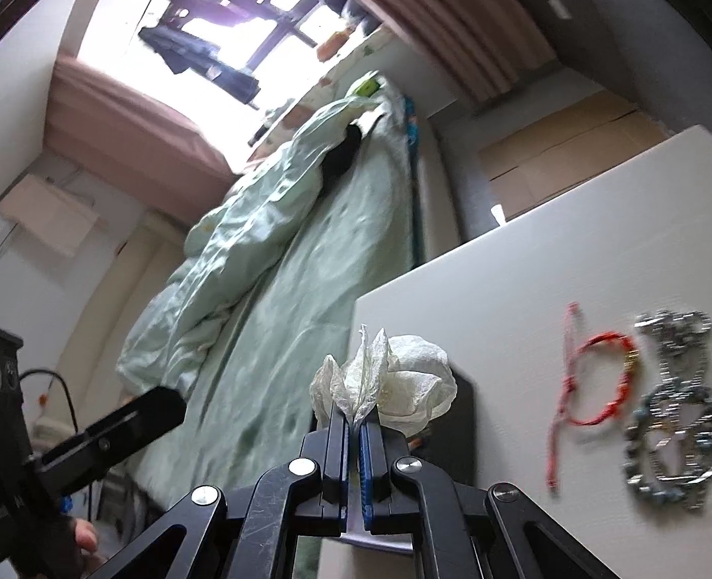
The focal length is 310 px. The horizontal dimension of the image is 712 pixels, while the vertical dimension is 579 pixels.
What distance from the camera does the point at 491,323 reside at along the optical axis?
0.701 ft

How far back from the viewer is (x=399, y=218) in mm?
561

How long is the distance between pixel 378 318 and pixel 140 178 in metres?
2.302

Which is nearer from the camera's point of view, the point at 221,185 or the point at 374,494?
the point at 374,494

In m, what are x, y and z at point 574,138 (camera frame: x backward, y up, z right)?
(-0.771, 0.529, 0.723)

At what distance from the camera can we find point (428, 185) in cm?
80.6

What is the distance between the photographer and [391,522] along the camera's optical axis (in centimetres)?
6.0

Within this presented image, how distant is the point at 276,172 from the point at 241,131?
1.475 metres

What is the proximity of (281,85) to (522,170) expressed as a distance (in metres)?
2.098

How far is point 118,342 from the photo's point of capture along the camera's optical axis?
5.317 ft

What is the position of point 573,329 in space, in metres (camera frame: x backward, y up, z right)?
(-0.162, -0.021, 0.137)

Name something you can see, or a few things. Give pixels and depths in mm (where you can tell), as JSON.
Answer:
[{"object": "red cord bracelet", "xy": [594, 387]}, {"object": "crumpled white tissue", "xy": [396, 376], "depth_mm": 121}, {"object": "silver chain ornament", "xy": [675, 411]}]

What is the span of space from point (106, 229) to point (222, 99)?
1.392 meters

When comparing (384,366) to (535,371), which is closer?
(384,366)

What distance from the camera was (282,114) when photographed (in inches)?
70.05

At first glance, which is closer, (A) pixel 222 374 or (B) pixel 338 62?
(A) pixel 222 374

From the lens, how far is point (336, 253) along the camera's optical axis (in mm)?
484

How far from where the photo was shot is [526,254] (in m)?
0.220
